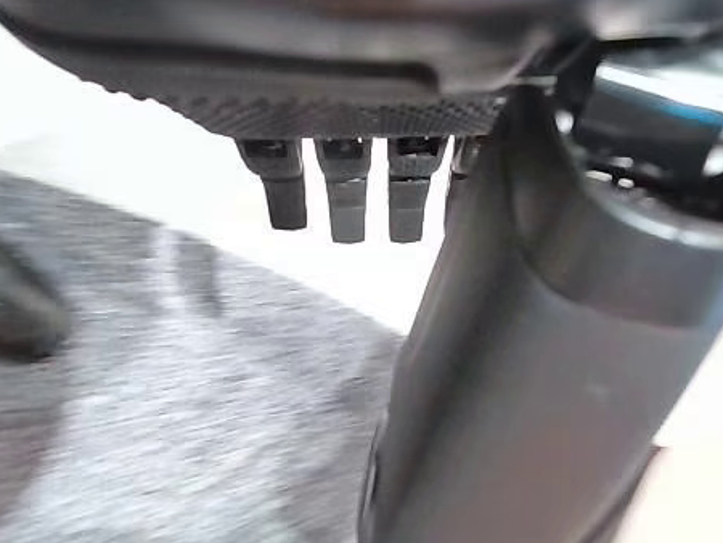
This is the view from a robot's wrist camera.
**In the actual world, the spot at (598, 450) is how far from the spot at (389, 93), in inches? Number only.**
2.1

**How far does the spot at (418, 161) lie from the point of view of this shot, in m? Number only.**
0.146

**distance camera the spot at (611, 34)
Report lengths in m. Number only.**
0.047

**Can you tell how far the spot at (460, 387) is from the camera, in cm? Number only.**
6.5

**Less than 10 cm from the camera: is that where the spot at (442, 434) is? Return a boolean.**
True

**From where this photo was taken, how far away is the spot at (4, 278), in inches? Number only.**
15.1

